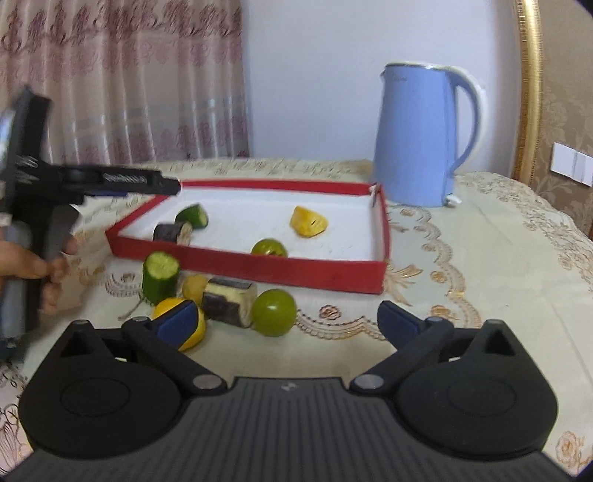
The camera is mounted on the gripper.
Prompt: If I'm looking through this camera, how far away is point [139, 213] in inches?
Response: Roughly 13.6 in.

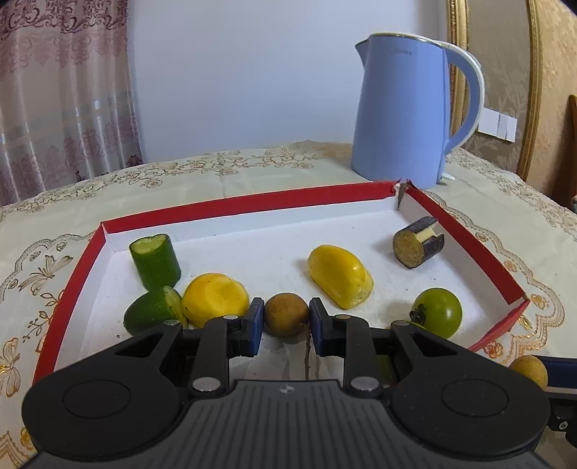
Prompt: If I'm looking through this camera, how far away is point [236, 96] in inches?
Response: Roughly 36.6 in.

